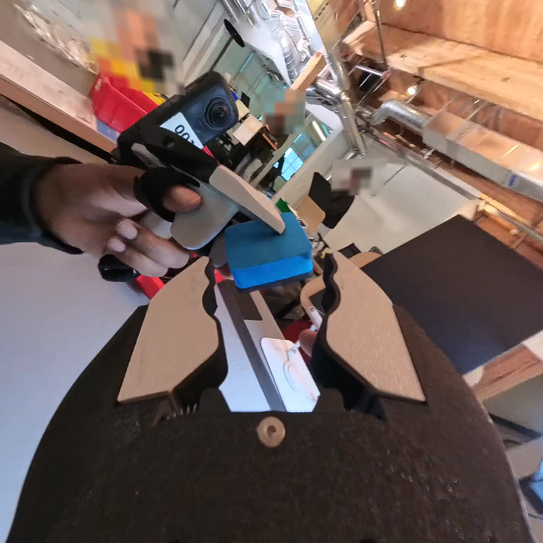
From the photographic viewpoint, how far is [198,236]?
0.15 meters

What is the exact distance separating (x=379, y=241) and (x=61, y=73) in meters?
4.74

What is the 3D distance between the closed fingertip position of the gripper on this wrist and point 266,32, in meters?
6.62

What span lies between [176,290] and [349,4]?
5.22m

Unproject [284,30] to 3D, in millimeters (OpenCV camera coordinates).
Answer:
(240, -4497, 4244)

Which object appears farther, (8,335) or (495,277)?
(495,277)

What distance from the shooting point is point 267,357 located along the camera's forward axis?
56.6 cm

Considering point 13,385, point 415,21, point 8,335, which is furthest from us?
point 415,21

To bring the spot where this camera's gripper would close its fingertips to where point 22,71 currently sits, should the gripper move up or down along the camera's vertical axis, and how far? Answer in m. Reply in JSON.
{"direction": "up", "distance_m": 0.465}

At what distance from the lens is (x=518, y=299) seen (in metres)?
0.46

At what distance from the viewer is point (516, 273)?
0.48 metres

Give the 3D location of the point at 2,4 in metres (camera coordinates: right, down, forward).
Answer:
(-0.853, -0.846, 0.723)

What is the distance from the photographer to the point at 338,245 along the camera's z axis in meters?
4.95

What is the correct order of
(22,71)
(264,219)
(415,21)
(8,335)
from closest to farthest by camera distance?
(264,219)
(8,335)
(22,71)
(415,21)

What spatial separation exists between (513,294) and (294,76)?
6.08 metres

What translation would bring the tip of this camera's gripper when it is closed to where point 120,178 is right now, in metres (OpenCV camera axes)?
(-0.110, -0.059, 0.022)

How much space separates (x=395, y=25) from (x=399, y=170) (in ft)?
7.13

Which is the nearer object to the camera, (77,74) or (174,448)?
(174,448)

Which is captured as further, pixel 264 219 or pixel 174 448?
pixel 264 219

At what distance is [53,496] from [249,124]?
10.369 feet

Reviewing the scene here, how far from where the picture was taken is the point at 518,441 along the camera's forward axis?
11.616 ft

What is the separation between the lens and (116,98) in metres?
0.64

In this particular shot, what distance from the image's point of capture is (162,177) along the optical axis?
5.86 inches

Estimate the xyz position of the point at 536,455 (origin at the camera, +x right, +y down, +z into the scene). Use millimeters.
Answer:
(3617, 2515, 3115)

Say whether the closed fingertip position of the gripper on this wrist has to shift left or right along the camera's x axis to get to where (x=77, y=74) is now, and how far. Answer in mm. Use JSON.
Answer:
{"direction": "left", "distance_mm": 664}

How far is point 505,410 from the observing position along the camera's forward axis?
3389 millimetres

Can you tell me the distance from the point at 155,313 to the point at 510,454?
5.62 m
